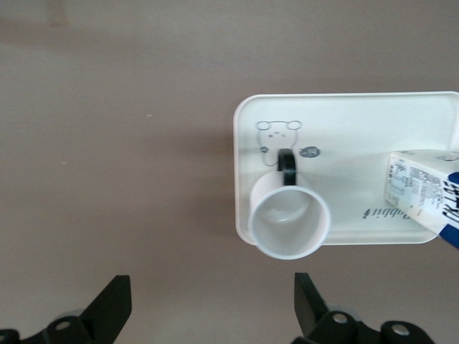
To place a caption next to the cup inside the gap between the cup and the gripper, should it sit to the left or right of the cup?
A) left B) right
A
Would the part of the tray near 345,114 be in the half of this photo touching the neighbouring image if the neighbour went on the right?
A) no B) yes
B
